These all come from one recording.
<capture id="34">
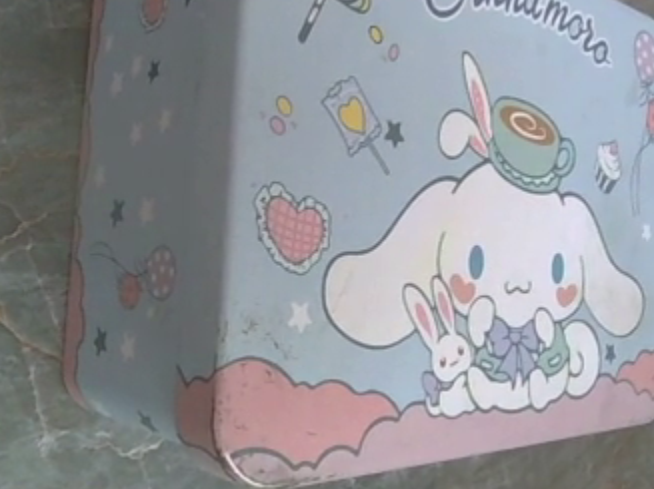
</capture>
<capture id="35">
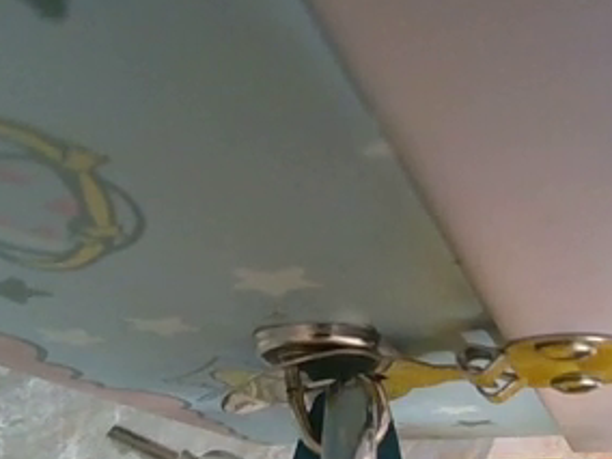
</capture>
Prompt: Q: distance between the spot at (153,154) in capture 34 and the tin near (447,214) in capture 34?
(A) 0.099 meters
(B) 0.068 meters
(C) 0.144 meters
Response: (B)

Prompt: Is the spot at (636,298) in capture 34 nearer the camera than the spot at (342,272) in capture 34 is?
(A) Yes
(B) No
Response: (B)

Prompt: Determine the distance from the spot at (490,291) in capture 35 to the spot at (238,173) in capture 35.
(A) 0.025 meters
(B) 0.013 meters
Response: (A)

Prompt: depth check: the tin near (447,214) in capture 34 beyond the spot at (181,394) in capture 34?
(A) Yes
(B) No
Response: (A)

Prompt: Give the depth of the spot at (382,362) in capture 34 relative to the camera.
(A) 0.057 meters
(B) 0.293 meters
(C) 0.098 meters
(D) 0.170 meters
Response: (D)

